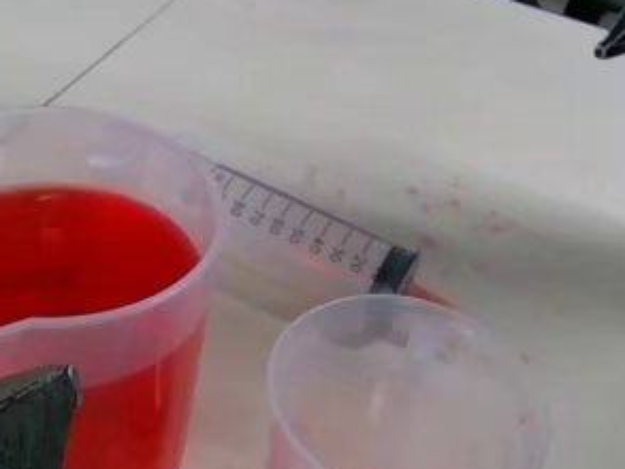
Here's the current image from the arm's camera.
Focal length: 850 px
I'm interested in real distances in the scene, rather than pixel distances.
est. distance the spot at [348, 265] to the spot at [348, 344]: 10.0 cm
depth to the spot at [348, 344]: 25.0 cm
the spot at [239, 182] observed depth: 37.2 cm
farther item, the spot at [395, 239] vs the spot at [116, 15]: the spot at [116, 15]
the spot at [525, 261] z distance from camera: 41.7 cm
